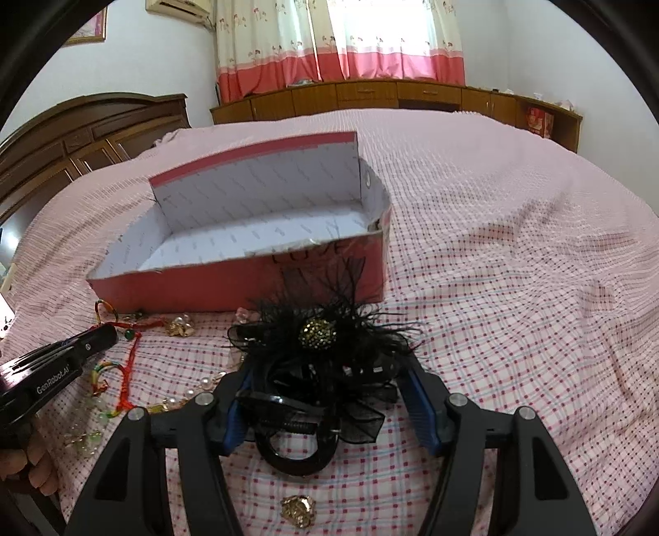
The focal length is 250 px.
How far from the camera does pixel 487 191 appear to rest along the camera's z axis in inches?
9.99

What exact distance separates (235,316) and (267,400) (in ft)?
0.34

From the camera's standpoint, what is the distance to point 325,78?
67.97 inches

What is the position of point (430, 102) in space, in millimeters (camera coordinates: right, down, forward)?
(886, -1617, 1653)

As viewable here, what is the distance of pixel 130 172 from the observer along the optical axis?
0.52 m

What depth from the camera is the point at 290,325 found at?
91 millimetres

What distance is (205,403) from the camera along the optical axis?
67 millimetres

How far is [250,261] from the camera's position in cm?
14.1

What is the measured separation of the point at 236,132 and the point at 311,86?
49.75 inches

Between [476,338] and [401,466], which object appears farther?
[476,338]

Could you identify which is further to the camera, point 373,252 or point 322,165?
point 322,165

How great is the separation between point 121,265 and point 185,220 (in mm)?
114

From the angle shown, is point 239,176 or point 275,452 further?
point 239,176

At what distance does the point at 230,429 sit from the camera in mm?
63

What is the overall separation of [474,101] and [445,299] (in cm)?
244.5

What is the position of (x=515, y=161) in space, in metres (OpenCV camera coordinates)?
(0.364, -0.243, 0.349)

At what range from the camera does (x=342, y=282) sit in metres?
0.15
